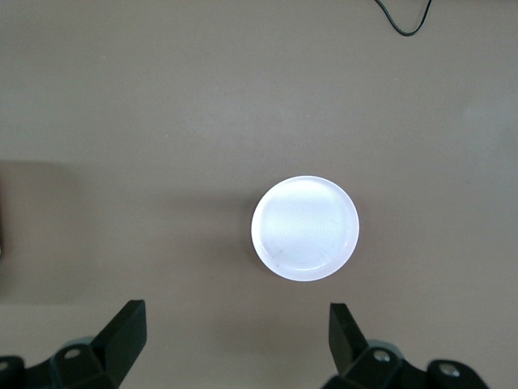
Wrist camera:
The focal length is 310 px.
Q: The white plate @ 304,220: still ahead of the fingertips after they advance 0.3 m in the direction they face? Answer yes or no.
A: Yes.
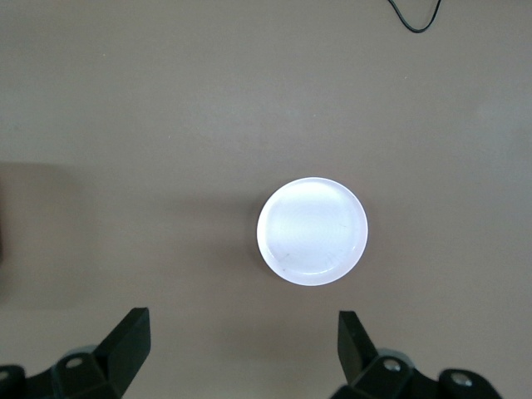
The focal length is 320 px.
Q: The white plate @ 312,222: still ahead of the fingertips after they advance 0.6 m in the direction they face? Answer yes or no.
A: No.
